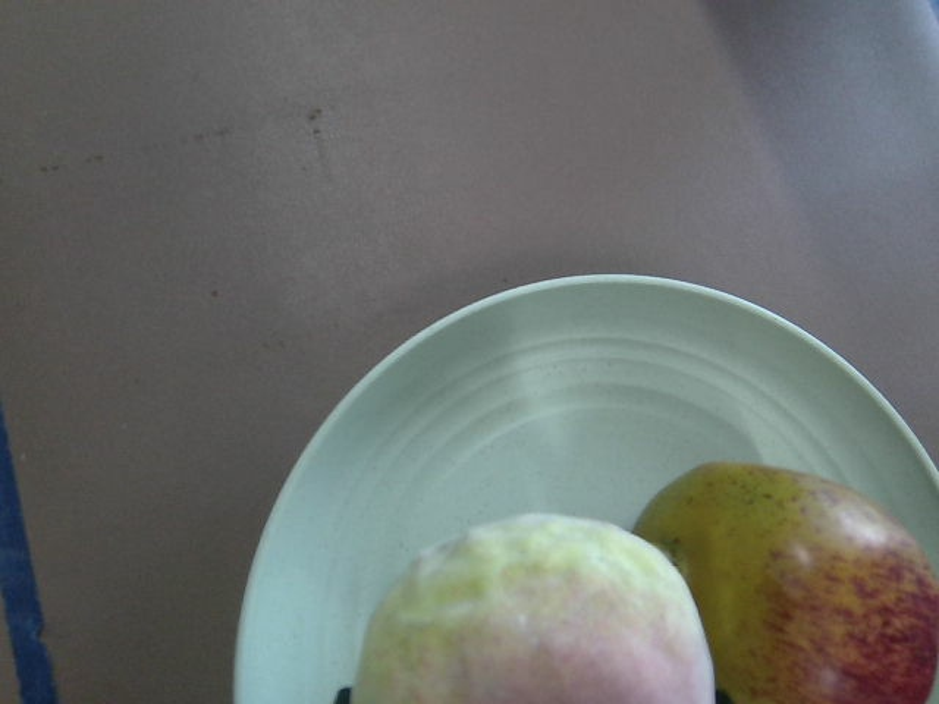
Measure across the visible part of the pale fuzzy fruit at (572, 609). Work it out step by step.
Physical size ≈ 7.0 cm
Opposite edges: (377, 609), (696, 609)
Size in pixels = 696 − 377 = 319 px
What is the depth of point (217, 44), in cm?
24.9
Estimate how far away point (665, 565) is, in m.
0.155
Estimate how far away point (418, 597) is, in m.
0.141
